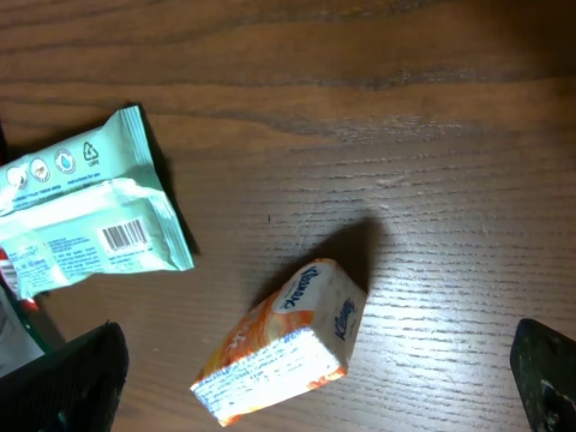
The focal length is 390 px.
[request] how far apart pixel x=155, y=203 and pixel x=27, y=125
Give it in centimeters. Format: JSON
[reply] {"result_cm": 10.2}
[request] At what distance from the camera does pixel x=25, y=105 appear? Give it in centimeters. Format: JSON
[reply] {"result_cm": 23.1}
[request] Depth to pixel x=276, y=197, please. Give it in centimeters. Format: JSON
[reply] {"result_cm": 18.3}
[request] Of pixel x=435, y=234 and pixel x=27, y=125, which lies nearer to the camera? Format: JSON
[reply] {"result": "pixel x=435, y=234"}
